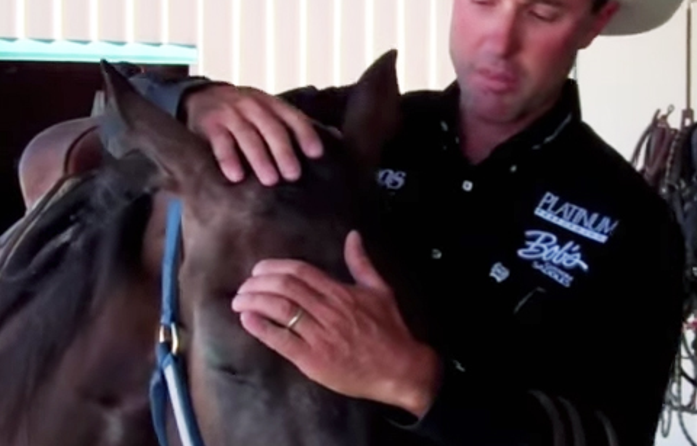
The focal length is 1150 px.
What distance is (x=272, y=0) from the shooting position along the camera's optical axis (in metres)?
8.51

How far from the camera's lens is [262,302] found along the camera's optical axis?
117 cm

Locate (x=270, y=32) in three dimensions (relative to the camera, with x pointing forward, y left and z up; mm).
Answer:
(8467, 575, 1409)

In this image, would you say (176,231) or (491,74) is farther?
(491,74)

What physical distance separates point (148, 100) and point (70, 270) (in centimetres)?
29

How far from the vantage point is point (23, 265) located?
1.61 meters

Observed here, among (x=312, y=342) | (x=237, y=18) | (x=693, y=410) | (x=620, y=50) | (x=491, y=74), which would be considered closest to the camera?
(x=312, y=342)

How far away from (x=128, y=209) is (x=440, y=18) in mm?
7166

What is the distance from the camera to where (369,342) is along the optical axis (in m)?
1.19

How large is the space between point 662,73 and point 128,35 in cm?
529

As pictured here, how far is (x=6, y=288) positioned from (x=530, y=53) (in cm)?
84

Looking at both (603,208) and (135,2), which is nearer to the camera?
(603,208)

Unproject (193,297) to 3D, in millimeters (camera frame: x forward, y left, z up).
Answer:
(1327, 179, -86)

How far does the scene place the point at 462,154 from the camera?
181cm

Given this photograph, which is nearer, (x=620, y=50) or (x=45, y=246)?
(x=45, y=246)

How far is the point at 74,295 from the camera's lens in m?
1.55

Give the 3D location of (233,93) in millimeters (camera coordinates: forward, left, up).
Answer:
(1429, 144, 162)

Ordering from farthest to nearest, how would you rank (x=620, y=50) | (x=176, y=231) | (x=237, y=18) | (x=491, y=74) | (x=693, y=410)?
(x=237, y=18), (x=620, y=50), (x=693, y=410), (x=491, y=74), (x=176, y=231)

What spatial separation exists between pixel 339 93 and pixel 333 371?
734 mm

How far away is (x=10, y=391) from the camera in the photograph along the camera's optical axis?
1.62 meters

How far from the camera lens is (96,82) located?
19.5 meters

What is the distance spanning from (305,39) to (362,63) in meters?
0.45

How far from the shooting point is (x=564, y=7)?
173cm
